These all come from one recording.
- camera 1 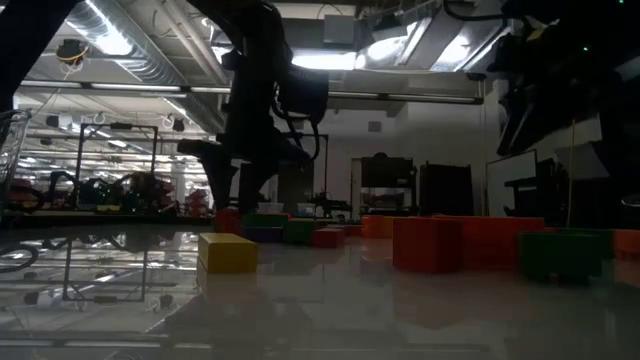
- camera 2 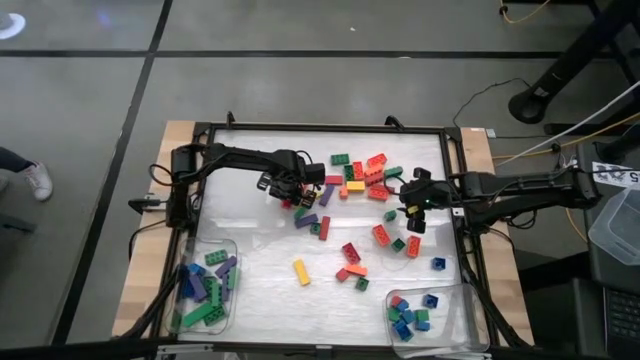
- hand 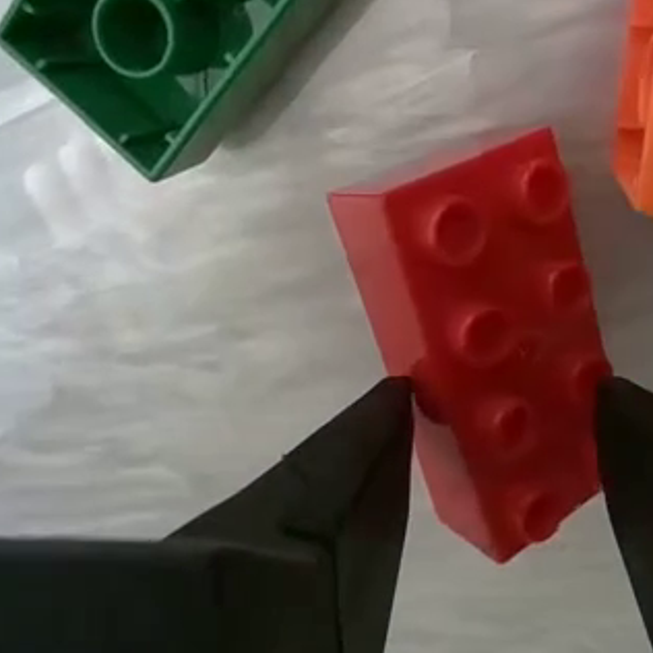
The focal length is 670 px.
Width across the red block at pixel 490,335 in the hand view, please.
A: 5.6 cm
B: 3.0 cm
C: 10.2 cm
B

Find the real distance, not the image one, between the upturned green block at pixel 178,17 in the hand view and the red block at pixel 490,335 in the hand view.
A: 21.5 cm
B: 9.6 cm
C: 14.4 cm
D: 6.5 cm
D

